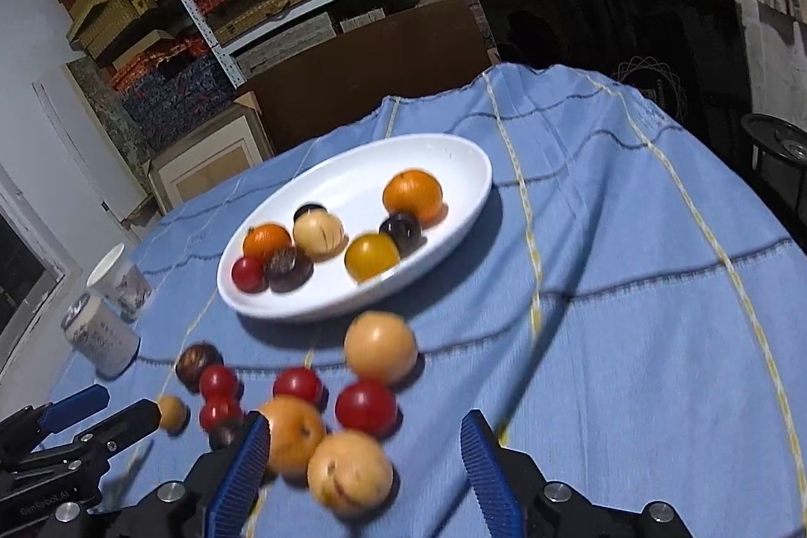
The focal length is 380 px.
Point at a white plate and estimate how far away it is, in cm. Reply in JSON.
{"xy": [349, 183], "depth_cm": 40.1}
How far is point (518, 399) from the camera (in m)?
0.177
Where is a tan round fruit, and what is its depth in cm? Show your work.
Location: (380, 342)
Opposite edges: (345, 337), (417, 356)
Apparent span = √((417 - 345)² + (356 - 337)²) = 74 px
Actual span ≈ 4.0 cm
Distance = focal length · actual span / apparent span = 380 · 4.0 / 74 = 20.5 cm
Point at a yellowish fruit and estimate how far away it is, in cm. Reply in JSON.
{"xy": [297, 430], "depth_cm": 18.4}
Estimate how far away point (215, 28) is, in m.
1.012
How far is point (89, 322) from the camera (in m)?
0.330
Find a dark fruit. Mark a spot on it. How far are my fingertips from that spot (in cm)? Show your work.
Where the fingertips would meet: at (370, 425), depth ≈ 12.9 cm
Dark fruit: at (290, 266), depth ≈ 30.0 cm
Ahead = object depth - fingertip depth = 30.0 - 12.9 = 17.1 cm
Right of the fingertips ≈ -6.2 cm
Down from the fingertips ≈ -8.0 cm
Total distance = √(ahead² + right² + down²) = √(17.1² + (-6.2)² + (-8.0)²) = 19.9 cm
